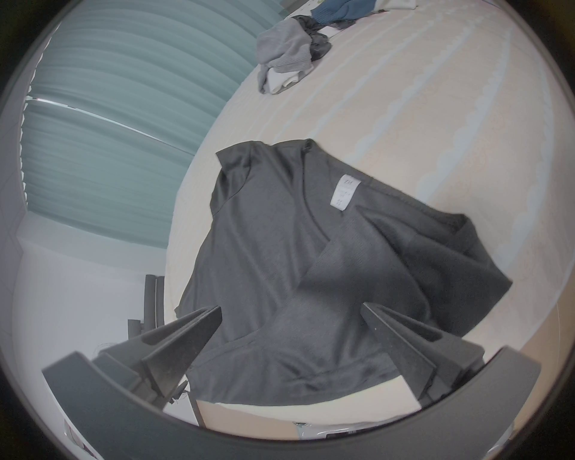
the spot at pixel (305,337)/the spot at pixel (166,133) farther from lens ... spot at pixel (166,133)
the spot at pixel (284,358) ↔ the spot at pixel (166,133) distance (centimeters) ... 175
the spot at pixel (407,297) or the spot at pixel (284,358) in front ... spot at pixel (407,297)
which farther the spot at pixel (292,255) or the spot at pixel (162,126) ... spot at pixel (162,126)
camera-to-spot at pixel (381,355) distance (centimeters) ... 8
